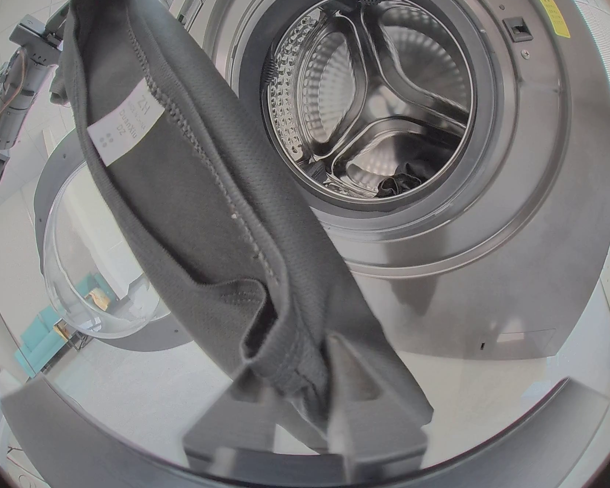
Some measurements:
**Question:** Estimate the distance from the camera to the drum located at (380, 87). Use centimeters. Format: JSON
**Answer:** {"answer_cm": 31.9}

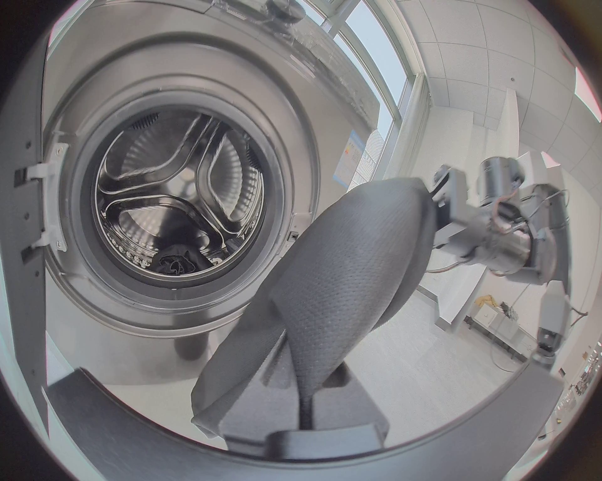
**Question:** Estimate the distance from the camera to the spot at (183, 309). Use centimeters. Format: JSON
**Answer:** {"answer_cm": 23.2}

